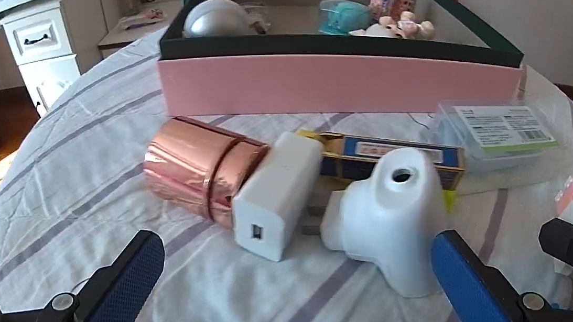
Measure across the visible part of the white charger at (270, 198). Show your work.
Actual size ≈ 5.9 cm
Endpoints: (248, 249), (298, 134)
Size in pixels = √((298 − 248)² + (249 − 134)²) = 125 px
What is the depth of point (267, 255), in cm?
14.2
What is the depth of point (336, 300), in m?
0.127
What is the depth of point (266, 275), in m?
0.136
